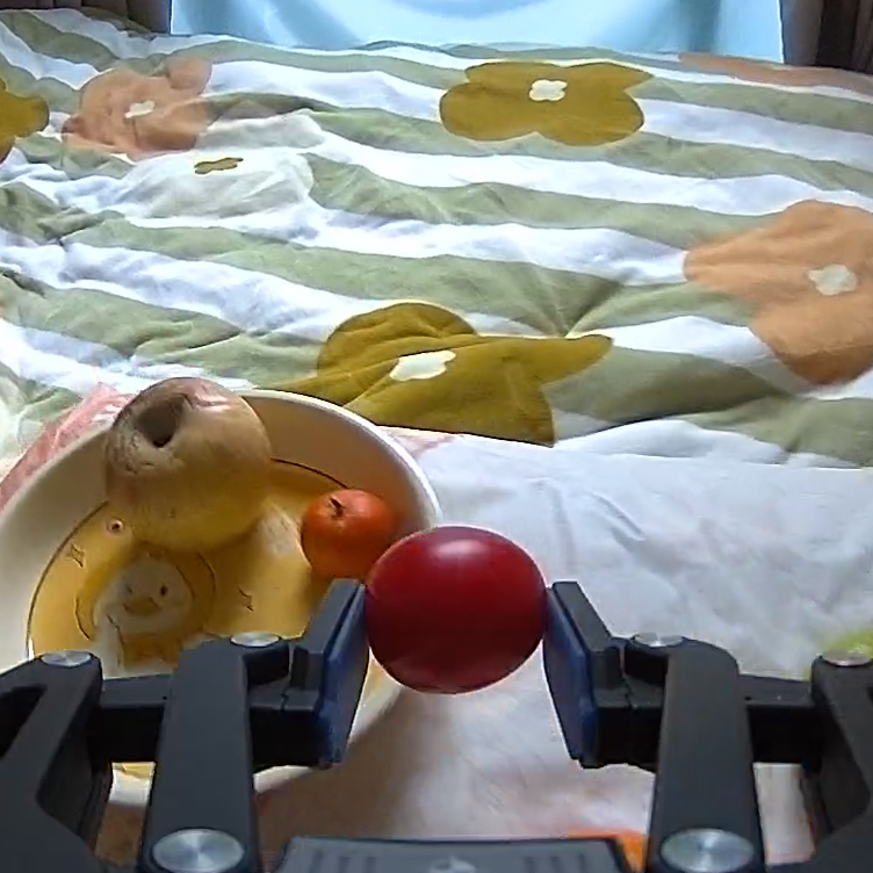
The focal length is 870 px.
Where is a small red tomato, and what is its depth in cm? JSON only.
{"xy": [453, 597], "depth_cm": 13.2}
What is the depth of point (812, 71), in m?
1.179
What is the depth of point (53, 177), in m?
1.053
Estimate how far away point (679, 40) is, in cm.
145.5
